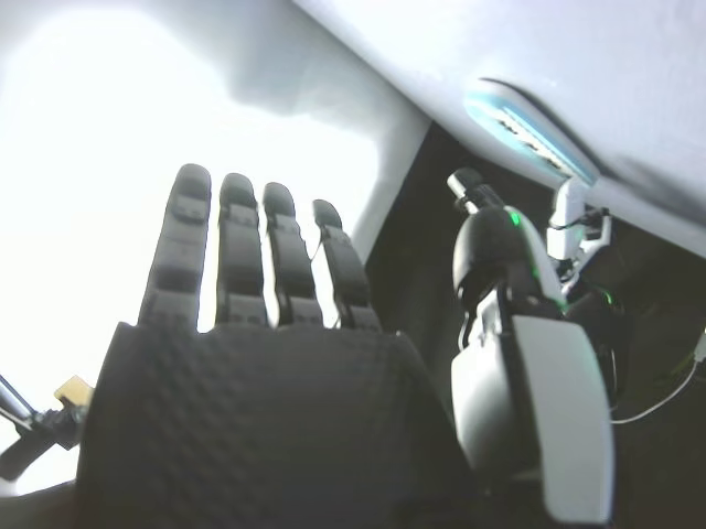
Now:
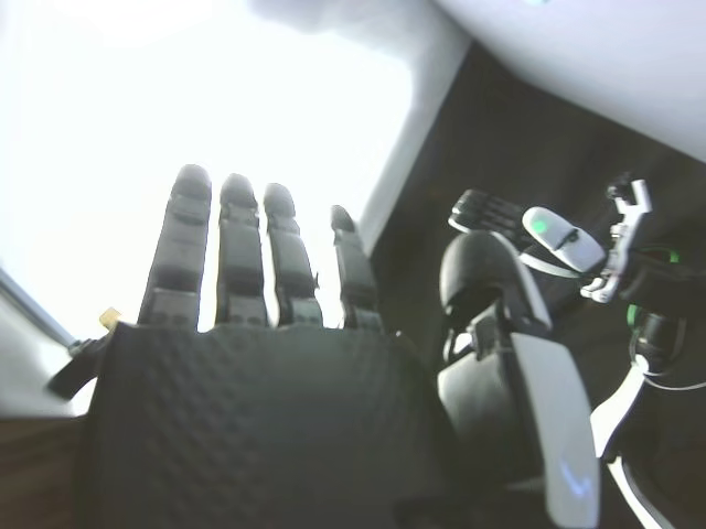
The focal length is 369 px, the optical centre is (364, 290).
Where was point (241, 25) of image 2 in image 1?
[220, 107]
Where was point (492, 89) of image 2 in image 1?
[451, 164]
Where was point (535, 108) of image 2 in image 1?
[490, 180]
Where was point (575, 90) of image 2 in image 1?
[523, 167]
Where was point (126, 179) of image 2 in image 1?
[98, 243]
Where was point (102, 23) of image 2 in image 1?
[88, 102]
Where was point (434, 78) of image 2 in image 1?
[398, 154]
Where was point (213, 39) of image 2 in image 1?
[194, 118]
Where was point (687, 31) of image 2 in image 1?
[607, 128]
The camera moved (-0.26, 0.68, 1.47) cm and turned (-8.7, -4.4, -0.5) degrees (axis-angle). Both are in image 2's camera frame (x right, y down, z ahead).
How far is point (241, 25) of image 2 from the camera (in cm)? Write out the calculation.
In image 1: (220, 107)
Lens distortion: too large to triangulate
Depth ≈ 43.1 cm
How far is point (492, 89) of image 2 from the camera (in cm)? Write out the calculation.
In image 1: (451, 164)
Lens distortion: small
Without the rotation = (451, 164) rotated by (8.7, 4.4, 0.5) degrees = (490, 95)
Disparity in y = 95 − 89 = 6 px, too small to triangulate
Depth ≈ 76.7 cm
